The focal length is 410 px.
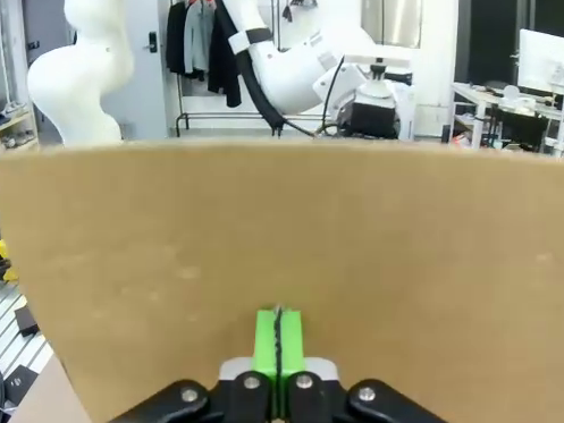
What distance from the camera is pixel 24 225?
0.14 meters

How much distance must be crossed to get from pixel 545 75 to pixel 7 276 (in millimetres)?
3055

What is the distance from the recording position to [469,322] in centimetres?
15.2

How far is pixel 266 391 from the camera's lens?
4.24 inches

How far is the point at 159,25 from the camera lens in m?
3.31

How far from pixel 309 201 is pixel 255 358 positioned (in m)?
0.06

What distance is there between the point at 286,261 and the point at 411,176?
52 mm

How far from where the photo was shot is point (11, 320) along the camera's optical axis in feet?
1.79

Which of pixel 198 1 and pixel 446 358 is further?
pixel 198 1

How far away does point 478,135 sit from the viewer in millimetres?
2619

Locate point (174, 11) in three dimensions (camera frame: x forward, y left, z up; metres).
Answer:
(3.289, 0.953, 1.825)

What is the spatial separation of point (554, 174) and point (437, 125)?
4.12 m

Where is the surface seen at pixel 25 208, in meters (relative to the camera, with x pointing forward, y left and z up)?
(0.133, 0.097, 0.002)

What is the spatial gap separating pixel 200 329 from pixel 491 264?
11.8 cm

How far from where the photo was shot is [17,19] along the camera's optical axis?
312.5 cm

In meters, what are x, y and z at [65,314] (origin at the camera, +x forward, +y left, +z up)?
(0.156, 0.094, -0.045)

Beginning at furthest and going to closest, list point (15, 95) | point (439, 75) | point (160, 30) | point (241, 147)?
point (439, 75)
point (160, 30)
point (15, 95)
point (241, 147)

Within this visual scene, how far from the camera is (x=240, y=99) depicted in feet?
12.42

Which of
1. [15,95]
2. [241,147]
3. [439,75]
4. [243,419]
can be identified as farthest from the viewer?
[439,75]

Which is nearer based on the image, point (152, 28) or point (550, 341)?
point (550, 341)

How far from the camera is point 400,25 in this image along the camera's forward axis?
3463 mm

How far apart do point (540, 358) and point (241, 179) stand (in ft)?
0.56

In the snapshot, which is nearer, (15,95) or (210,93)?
(15,95)
